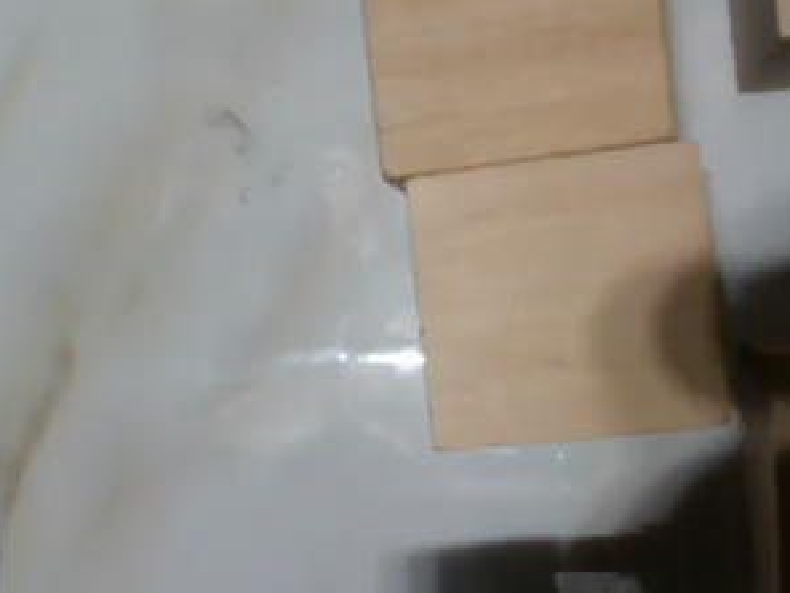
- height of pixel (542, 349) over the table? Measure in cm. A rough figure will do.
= 5
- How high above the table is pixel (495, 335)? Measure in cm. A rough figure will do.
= 5
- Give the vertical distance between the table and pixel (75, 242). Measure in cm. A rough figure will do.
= 0
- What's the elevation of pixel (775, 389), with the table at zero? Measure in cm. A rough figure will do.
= 5
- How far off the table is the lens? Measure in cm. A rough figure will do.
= 25
